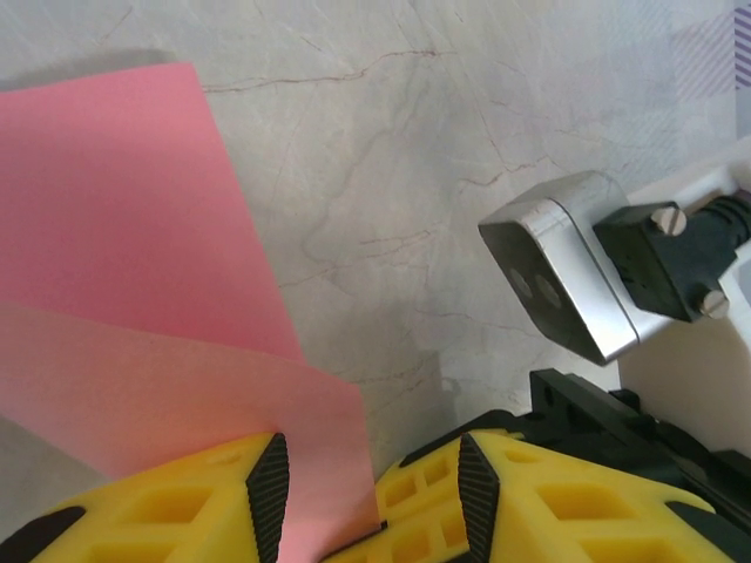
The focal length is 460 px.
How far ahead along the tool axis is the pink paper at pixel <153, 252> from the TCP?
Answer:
2.2 cm
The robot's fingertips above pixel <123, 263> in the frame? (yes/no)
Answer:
No
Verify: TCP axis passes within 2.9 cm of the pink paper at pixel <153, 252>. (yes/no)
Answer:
No
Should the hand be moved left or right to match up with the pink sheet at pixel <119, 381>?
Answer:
Left
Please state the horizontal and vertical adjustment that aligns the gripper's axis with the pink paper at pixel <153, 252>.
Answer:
Left: 4.6 cm and up: 3.6 cm
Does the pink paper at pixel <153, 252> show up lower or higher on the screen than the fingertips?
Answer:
Higher
